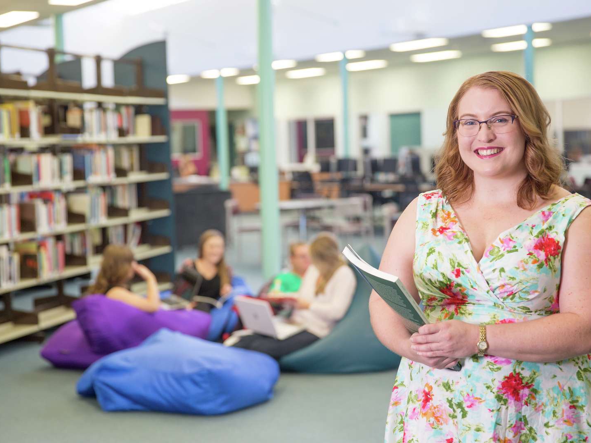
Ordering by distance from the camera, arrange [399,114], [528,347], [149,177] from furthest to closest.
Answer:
[399,114], [149,177], [528,347]

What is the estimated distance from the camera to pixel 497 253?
5.04 ft

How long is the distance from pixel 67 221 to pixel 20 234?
2.36 feet

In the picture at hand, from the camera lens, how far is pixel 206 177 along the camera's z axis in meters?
18.2

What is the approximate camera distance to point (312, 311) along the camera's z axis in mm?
4894

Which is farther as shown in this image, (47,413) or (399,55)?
(399,55)

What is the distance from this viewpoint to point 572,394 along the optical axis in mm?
1530

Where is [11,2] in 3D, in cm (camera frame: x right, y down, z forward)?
(-295, -228, 743)

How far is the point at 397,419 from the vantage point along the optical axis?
5.45ft

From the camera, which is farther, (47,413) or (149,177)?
(149,177)

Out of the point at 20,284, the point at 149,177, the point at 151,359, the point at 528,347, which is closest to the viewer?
the point at 528,347

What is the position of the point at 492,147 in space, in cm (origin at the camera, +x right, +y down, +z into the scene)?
(42, -16, 155)

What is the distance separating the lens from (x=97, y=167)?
6638 mm

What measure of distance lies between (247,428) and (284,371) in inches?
40.7

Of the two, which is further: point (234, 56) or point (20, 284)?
point (234, 56)

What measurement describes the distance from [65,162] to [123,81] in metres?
1.67

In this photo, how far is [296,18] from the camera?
1243 centimetres

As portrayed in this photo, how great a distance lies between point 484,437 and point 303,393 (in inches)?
118

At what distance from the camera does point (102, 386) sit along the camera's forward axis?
423 centimetres

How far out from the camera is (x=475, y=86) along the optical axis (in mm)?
1579

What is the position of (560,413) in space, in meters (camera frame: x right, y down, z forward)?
(0.55, 0.40, 1.52)

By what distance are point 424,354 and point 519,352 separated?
19 cm

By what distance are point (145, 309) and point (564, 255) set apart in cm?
398
